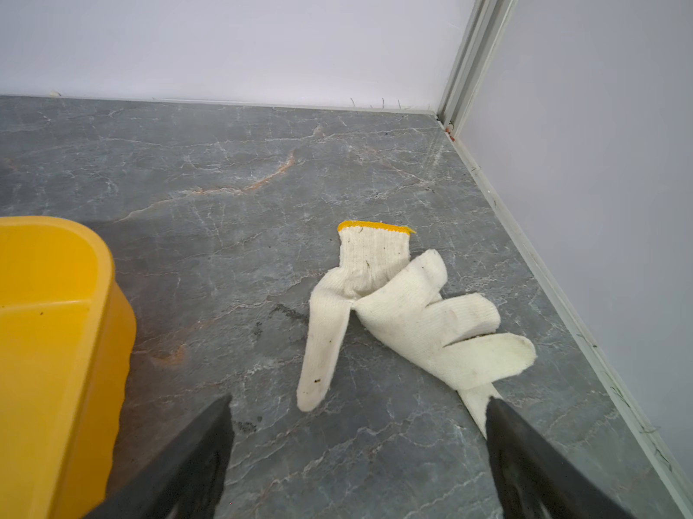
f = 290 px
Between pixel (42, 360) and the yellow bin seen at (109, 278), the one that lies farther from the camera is pixel (42, 360).
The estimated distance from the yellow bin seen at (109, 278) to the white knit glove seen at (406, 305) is 17.4 cm.
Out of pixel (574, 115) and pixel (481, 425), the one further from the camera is pixel (574, 115).
